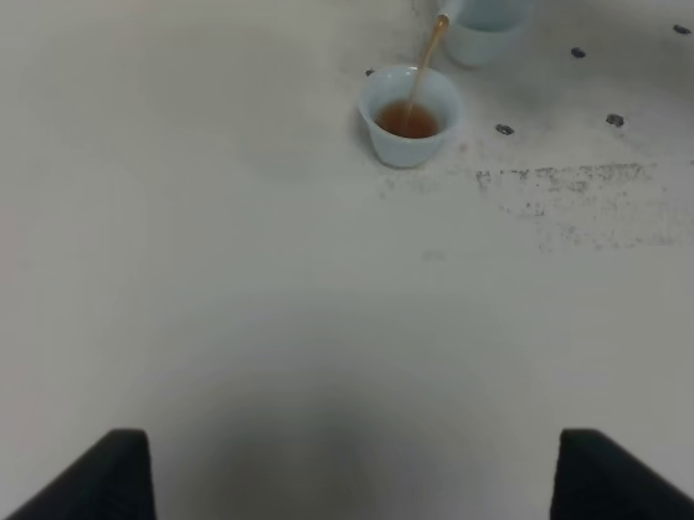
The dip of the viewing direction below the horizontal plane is 56°.
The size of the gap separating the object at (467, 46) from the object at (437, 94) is 2.0 inches.
